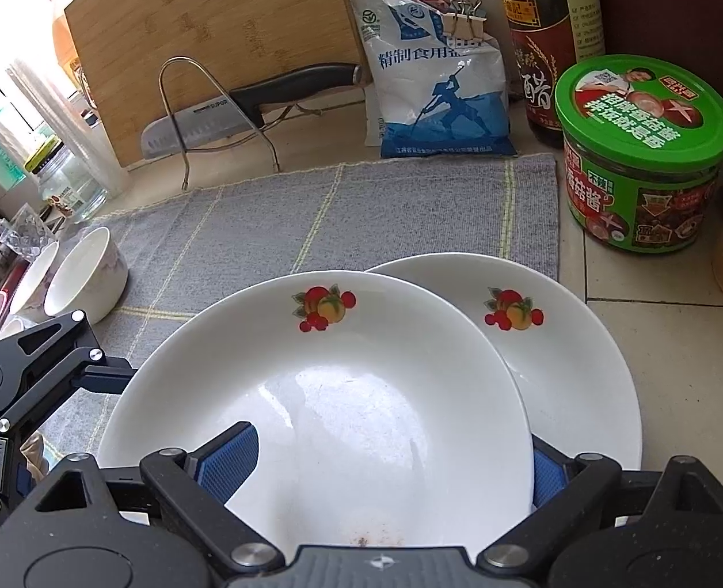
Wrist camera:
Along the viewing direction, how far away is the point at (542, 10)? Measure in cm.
20.4 cm.

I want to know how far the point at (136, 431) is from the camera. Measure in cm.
15.8 cm.

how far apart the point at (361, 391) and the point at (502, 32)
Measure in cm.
29.5 cm.

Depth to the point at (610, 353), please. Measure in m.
0.136 m.

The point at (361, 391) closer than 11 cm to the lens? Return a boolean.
False

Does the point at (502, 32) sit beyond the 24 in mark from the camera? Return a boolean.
False

